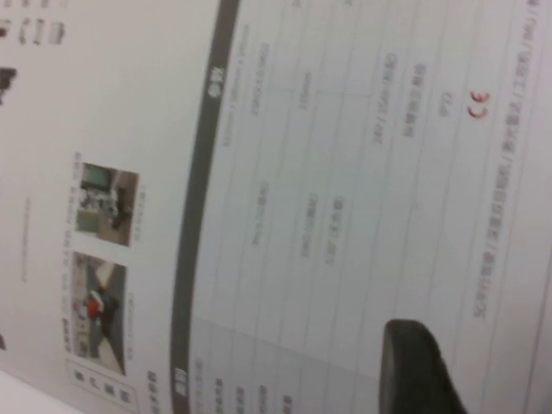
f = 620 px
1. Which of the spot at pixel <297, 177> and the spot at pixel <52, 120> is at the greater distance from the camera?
the spot at pixel <52, 120>
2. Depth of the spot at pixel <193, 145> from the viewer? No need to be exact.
~8 inches
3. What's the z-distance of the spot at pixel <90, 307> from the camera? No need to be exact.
~9 inches
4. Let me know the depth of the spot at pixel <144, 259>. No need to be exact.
~8 inches
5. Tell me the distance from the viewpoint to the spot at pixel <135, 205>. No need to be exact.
~8 inches
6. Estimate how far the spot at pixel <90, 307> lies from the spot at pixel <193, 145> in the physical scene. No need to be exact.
~3 inches
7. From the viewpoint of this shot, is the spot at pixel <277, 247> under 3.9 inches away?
no
